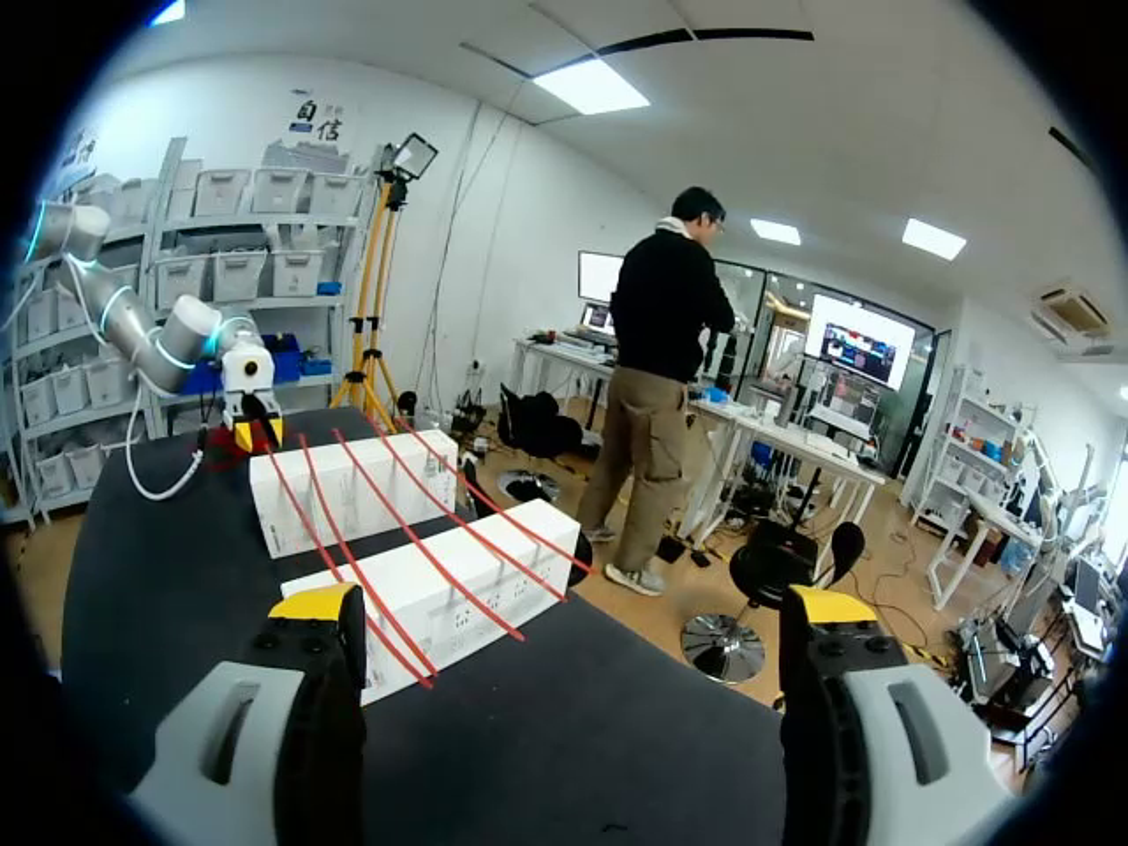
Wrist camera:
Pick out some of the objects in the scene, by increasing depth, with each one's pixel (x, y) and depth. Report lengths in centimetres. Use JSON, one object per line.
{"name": "white power strip box", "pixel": [439, 619], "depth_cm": 25.1}
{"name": "white power strip box", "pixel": [355, 508], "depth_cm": 39.1}
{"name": "black swivel stool", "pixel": [776, 557], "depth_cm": 115.4}
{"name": "blue plastic bin", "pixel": [286, 353], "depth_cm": 138.8}
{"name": "large display screen", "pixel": [864, 342], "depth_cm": 145.2}
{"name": "white desk", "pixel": [742, 425], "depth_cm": 159.3}
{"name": "white desk", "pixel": [836, 420], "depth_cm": 159.5}
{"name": "yellow tripod", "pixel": [358, 385], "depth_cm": 178.2}
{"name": "black swivel stool", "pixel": [534, 425], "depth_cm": 194.6}
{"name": "large display screen", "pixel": [598, 275], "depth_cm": 249.0}
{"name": "computer monitor", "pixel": [598, 318], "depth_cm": 259.8}

